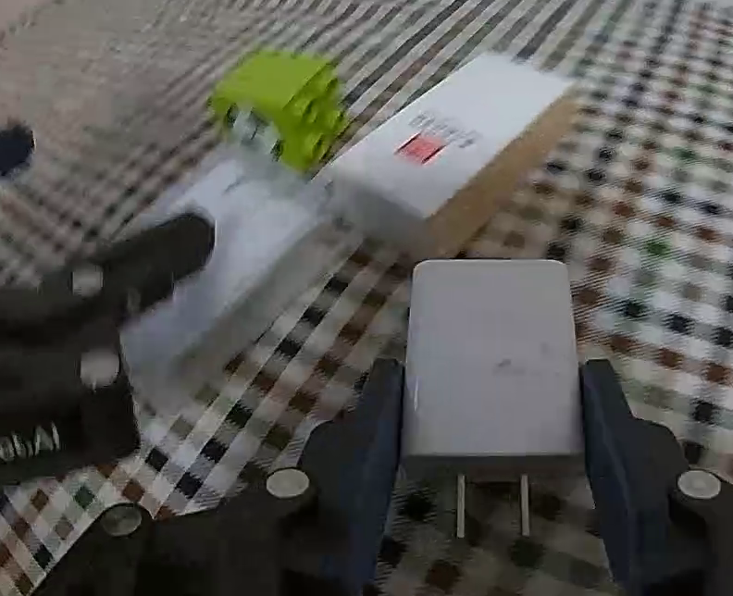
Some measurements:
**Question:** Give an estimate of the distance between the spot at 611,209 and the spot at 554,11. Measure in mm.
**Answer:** around 133 millimeters

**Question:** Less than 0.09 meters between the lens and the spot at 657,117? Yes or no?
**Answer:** no

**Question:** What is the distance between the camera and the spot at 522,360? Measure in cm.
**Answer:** around 11.8 centimeters

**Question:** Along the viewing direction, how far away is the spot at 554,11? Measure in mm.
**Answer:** around 239 millimeters

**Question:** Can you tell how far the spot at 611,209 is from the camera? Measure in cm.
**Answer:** around 16.3 centimeters

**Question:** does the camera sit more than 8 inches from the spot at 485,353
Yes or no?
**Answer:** no

